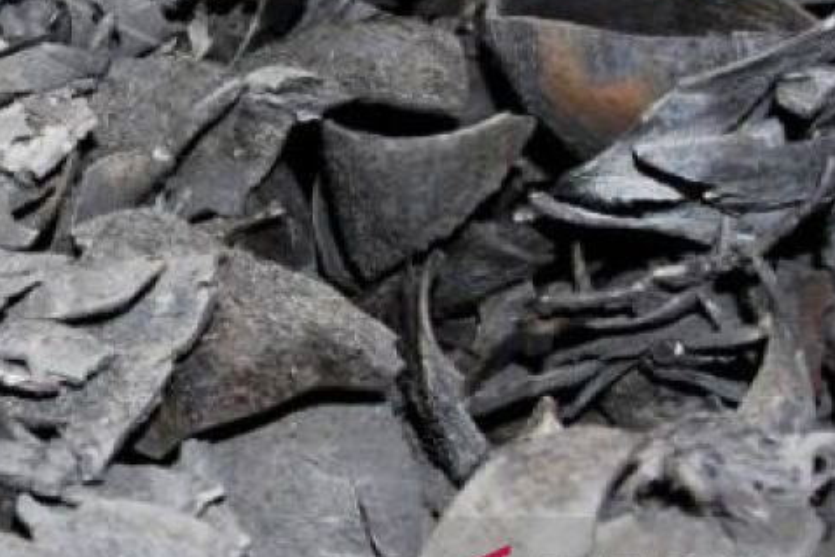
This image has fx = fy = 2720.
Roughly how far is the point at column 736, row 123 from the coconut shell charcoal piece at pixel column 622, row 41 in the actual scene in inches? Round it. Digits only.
2

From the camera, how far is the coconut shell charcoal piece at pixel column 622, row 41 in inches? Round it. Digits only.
44

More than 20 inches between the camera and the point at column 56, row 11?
yes

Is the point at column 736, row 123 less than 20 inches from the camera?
no

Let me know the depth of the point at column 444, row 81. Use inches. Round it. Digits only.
45

